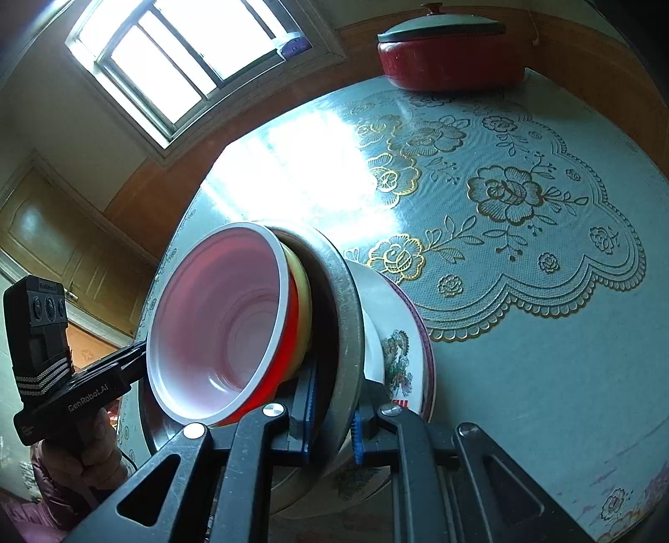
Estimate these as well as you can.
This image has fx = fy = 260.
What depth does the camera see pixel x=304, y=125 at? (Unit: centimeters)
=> 51.0 centimeters
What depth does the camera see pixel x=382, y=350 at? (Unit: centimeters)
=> 14.8 centimeters
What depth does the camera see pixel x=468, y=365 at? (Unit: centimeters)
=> 15.6 centimeters
